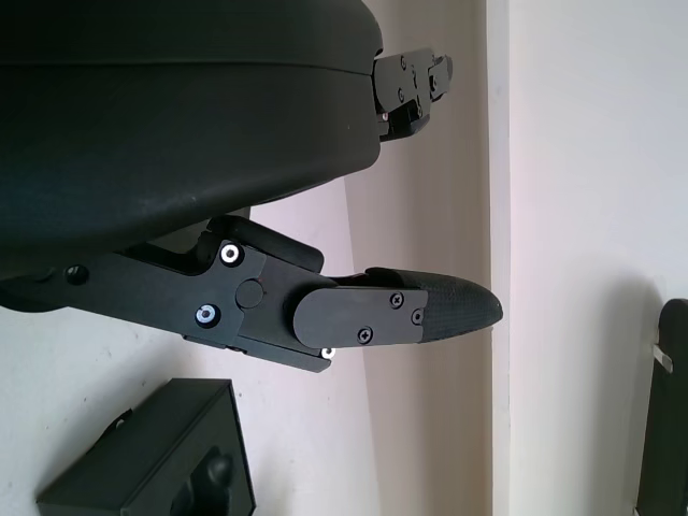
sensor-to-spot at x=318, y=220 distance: 43.9 cm
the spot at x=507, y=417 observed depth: 57.3 cm
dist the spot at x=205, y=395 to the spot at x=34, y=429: 6.4 cm
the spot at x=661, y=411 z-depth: 52.9 cm
